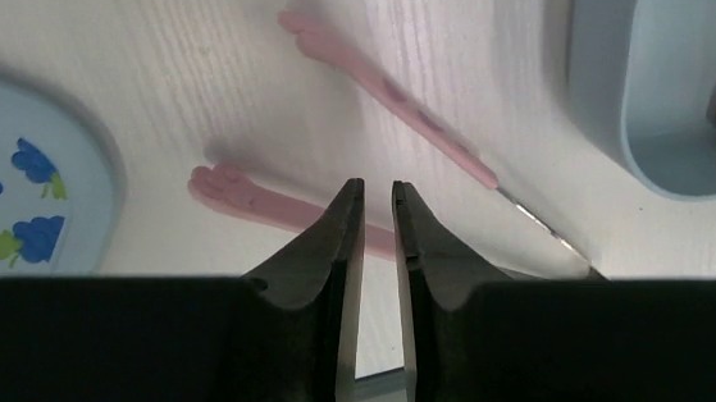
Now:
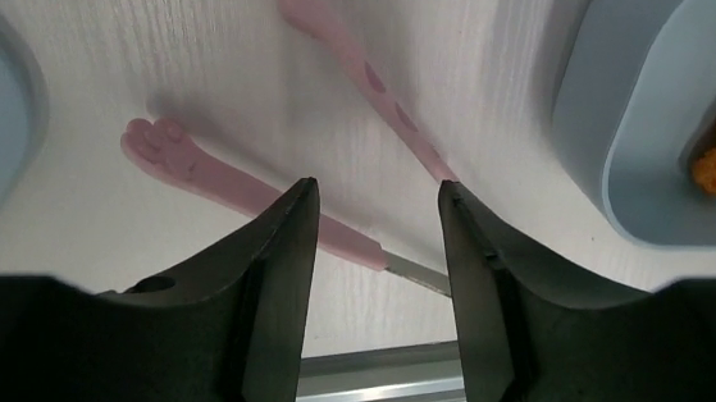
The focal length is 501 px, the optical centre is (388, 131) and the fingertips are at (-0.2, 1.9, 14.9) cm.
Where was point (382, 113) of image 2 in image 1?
[408, 122]
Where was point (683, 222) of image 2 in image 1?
out of view
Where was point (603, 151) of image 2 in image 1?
[617, 119]
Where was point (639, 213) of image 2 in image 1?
[674, 171]
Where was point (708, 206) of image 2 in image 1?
out of view
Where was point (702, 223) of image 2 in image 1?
out of view
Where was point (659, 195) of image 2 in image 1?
[692, 152]
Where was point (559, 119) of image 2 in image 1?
[575, 97]
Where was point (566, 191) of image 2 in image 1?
[603, 167]
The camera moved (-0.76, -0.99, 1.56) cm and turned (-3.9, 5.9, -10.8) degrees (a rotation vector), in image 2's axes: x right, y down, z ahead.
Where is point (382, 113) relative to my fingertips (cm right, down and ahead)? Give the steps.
Match in image 1: (408, 122)
Lens distortion: small
Without the rotation = (408, 122) rotated by (3.9, -5.9, 10.8) degrees = (361, 87)
Disparity in y = 87 - 113 = -26 px
Pixels from centre = 87 - 131 = -44 px
Depth = (focal length * move down - pixels from centre * move ahead) / disparity = (501 * (-0.99) - (-44) * 1.56) / (-26) = (-495.99 - (-68.64)) / (-26) = -427.35 / (-26) = 16.4 cm
Right of the camera = (x - centre x) * depth / focal length = (382 - 388) * 16.4 / 501 = -0.2 cm
Down from the camera = (y - centre y) * depth / focal length = (113 - 131) * 16.4 / 501 = -0.6 cm
From the fingertips = (right, down, depth) - fingertips = (-0.2, -0.6, 16.4) - (-0.2, 1.9, 14.9) = (0.0, -2.5, 1.5) cm
Between the fingers? no
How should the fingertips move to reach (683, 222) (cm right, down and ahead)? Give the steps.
Match in image 1: out of view, so can't triangulate
Depth by eye ~ 18.7 cm
Right of the camera = (x - centre x) * depth / focal length = (683 - 388) * 18.7 / 501 = 11.0 cm
Down from the camera = (y - centre y) * depth / focal length = (222 - 131) * 18.7 / 501 = 3.4 cm
From the fingertips = (right, down, depth) - fingertips = (11.0, 3.4, 18.7) - (-0.2, 1.9, 14.9) = (11.2, 1.5, 3.8) cm
Between the fingers? no
